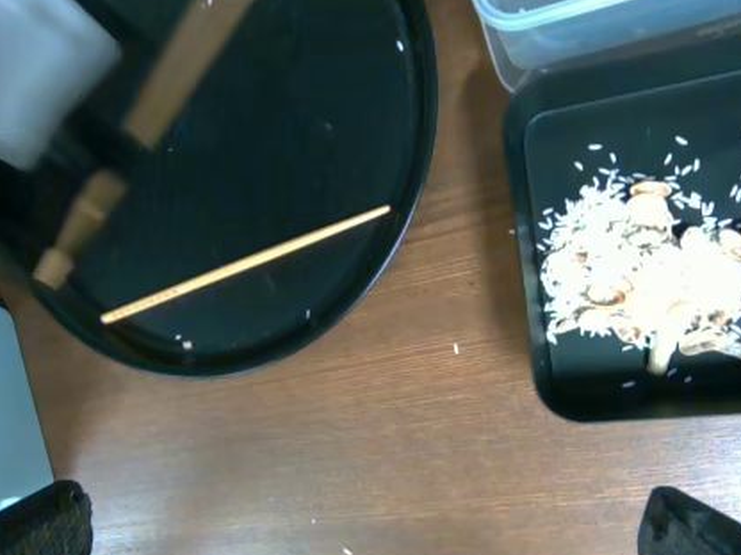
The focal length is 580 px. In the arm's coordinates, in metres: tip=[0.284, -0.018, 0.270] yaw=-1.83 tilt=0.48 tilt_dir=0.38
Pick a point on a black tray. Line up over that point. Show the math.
Black tray: pixel (697, 91)
Where the gripper would land: (496, 338)
Error right in the picture ≈ 0.106 m
Error up in the picture ≈ 0.142 m
Picture right, in the arm's axes = (cos(yaw), sin(yaw)) = (cos(-1.83), sin(-1.83)) = (-0.256, -0.967)
Picture up, in the arm's axes = (-sin(yaw), cos(yaw)) = (0.967, -0.256)
Move = error right × picture right + error up × picture up = 0.106 × (-0.256, -0.967) + 0.142 × (0.967, -0.256) = (0.110, -0.139) m
Goal = tip + move = (0.284, -0.018) + (0.110, -0.139) = (0.394, -0.157) m
Length of the move = √(0.110² + (-0.139)²) = 0.177 m
Lined up already (within 0.02 m)? 0.177 ≥ 0.02, so no
